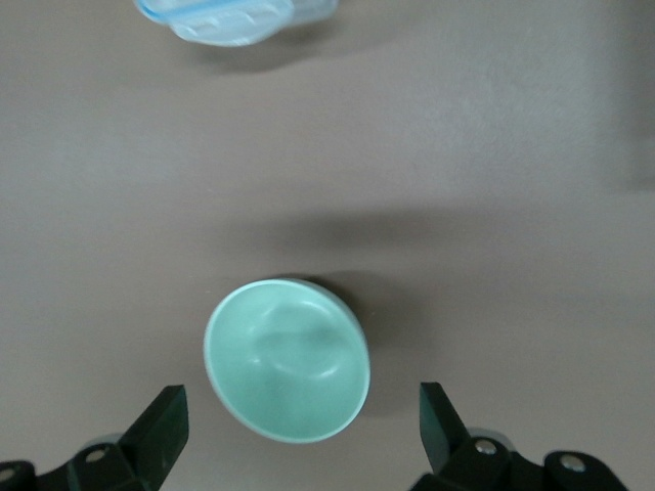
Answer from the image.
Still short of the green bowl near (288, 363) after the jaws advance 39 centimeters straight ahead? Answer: No
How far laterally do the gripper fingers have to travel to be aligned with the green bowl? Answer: Left 2.5 centimeters
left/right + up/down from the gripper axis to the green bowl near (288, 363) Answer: Left 2.5 centimeters, down 6.6 centimeters
